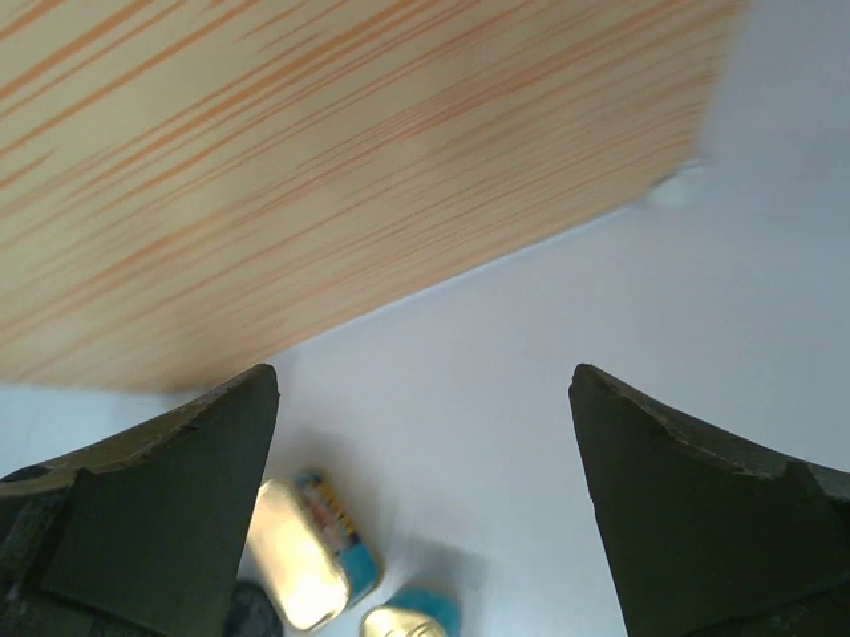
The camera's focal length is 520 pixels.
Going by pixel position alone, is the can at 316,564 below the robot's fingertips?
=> yes
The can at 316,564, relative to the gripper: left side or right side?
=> left
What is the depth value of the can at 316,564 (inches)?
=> about 12.7 inches
